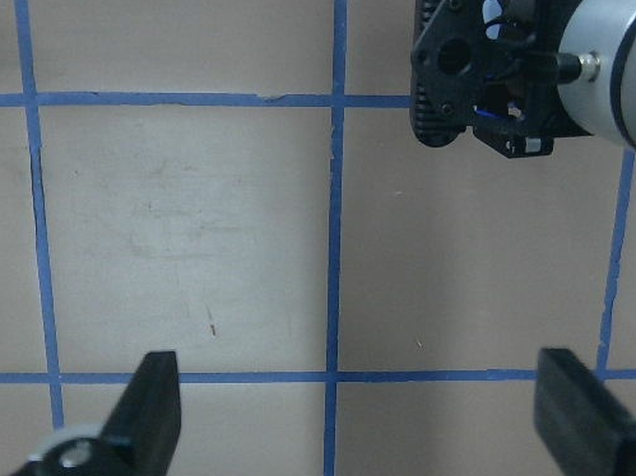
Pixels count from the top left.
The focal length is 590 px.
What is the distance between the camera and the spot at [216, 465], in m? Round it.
0.52 m
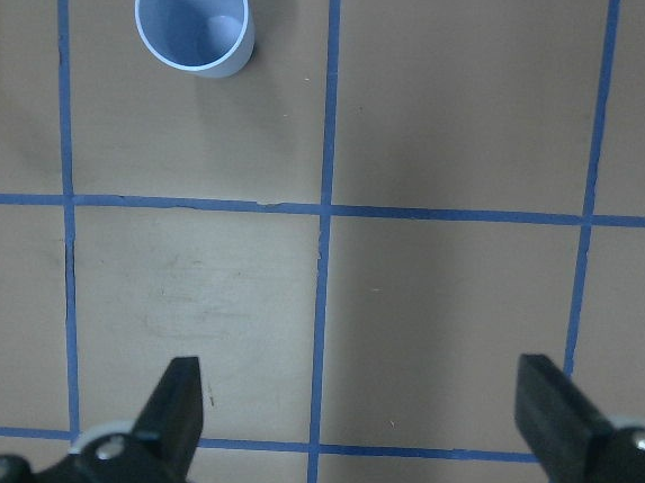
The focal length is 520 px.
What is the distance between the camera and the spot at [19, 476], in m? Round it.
0.09 m
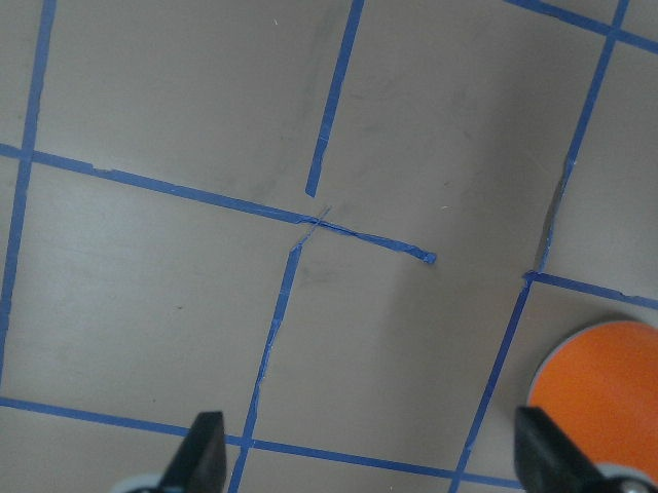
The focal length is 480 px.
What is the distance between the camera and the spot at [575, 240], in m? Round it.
0.48 m
